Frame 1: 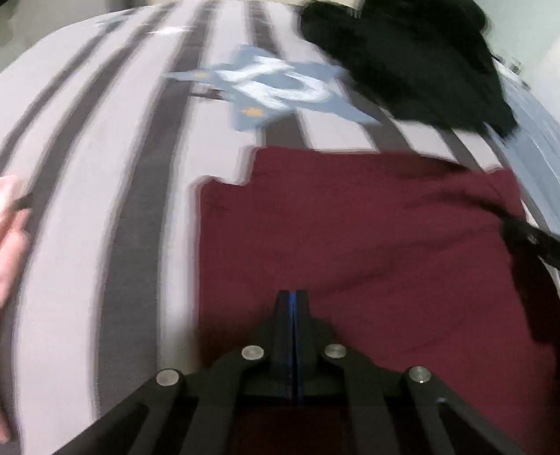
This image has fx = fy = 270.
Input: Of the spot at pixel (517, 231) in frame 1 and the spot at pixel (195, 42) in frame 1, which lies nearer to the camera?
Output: the spot at pixel (517, 231) in frame 1
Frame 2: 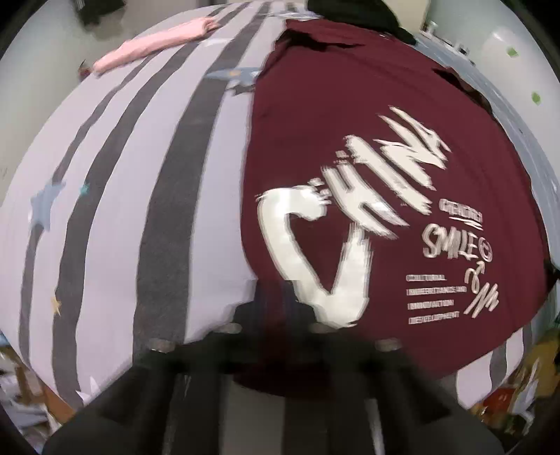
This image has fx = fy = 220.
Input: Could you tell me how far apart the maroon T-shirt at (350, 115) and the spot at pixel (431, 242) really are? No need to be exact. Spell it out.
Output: six inches
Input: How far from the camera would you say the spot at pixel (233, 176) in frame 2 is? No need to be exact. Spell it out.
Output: seven inches
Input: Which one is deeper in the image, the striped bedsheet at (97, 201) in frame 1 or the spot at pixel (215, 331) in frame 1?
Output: the striped bedsheet at (97, 201) in frame 1
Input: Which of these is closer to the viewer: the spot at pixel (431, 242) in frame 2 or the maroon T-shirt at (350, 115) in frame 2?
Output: the spot at pixel (431, 242) in frame 2
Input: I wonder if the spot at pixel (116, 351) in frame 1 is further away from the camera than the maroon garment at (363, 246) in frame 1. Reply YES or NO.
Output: NO
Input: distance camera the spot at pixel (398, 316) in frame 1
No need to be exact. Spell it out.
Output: five inches
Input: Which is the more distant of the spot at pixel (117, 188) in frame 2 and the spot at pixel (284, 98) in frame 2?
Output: the spot at pixel (284, 98) in frame 2
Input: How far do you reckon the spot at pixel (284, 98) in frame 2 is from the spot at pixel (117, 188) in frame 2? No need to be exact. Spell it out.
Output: eight inches
